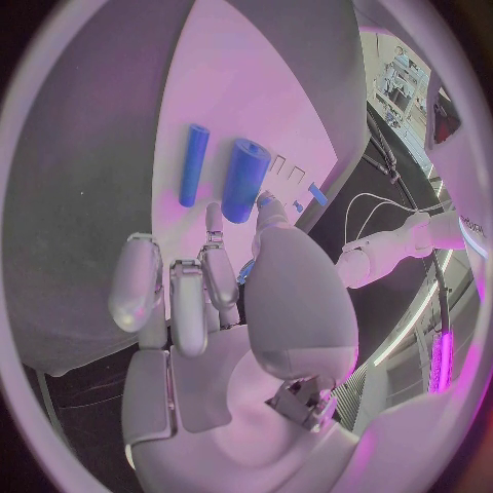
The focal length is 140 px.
Prompt: Is the width of the thick blue cylinder at 249,163 above 0.014 m?
Response: Yes

Prompt: depth of the thick blue cylinder at 249,163
Report lengths in meters. Leave out the unit.
Response: 0.098

